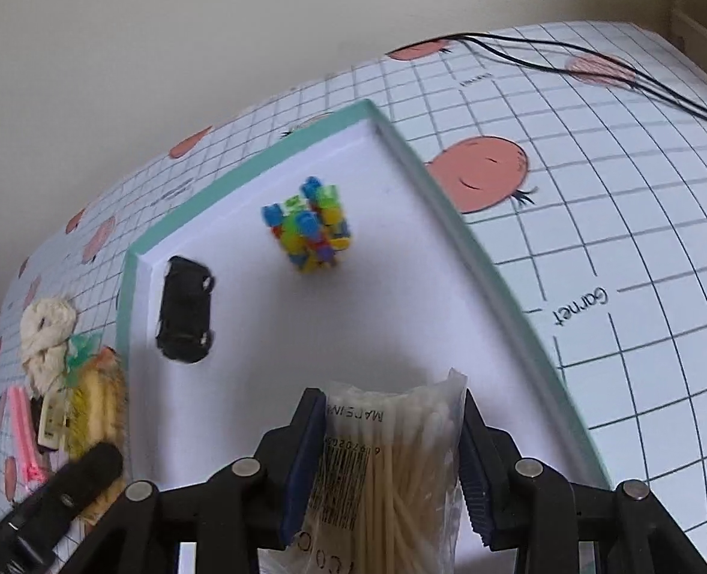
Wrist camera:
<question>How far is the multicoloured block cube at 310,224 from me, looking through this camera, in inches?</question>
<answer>around 6.9 inches</answer>
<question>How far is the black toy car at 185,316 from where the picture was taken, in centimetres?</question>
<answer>around 21.7 centimetres</answer>
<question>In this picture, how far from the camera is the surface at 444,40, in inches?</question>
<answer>around 12.3 inches</answer>
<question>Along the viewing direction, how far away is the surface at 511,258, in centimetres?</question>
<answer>around 17.3 centimetres</answer>
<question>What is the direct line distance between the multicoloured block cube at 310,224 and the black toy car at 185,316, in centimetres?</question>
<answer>around 10.7 centimetres</answer>
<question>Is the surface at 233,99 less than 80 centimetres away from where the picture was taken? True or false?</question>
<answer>true</answer>
